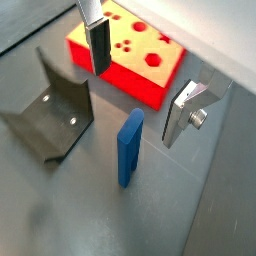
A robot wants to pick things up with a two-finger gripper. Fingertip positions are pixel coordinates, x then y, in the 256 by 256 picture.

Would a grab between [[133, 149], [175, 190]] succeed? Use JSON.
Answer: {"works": false, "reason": "finger_hits_object"}

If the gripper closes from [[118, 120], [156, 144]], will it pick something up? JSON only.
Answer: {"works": true}

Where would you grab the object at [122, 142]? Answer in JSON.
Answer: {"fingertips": [[111, 129], [149, 164]]}

